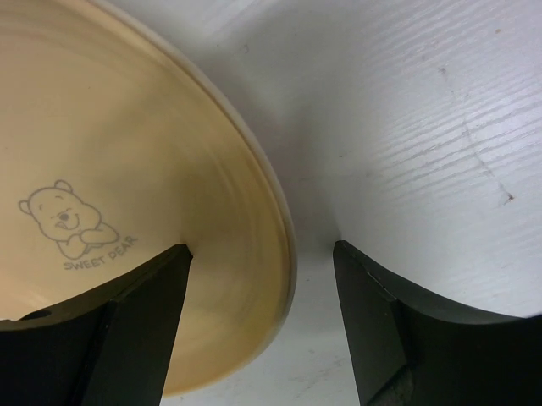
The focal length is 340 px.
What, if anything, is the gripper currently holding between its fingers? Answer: Nothing; the fingers are open
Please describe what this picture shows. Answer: The picture shows two black gripper fingers near the rim of a round tan plate decorated with a cartoon bear, resting on a pale surface with faint grain lines and small dark marks.
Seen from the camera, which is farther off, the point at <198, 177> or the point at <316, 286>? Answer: point at <316, 286>
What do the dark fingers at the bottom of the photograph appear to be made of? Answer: Black plastic or rubber
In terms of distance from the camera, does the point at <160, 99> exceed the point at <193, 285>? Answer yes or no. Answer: No.
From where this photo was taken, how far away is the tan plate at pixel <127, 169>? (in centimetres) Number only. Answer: 13.2
